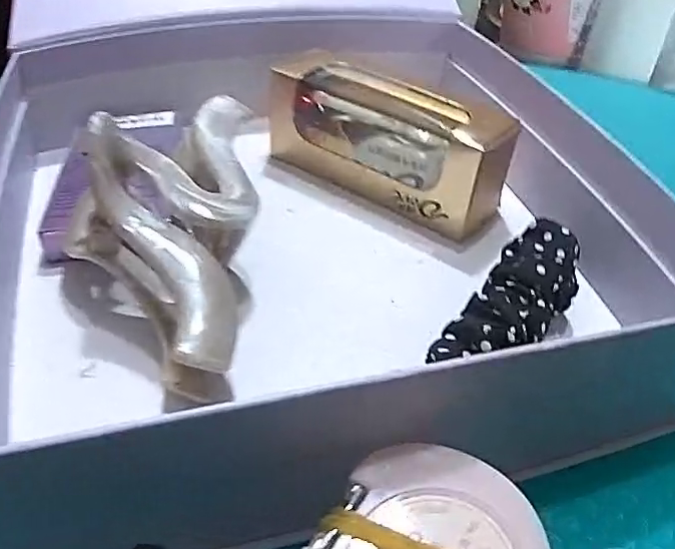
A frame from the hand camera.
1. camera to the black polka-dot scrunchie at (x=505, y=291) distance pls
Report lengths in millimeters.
189 millimetres
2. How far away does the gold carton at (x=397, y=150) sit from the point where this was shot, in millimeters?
236 millimetres
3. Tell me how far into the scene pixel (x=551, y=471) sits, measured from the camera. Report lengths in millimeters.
165 millimetres
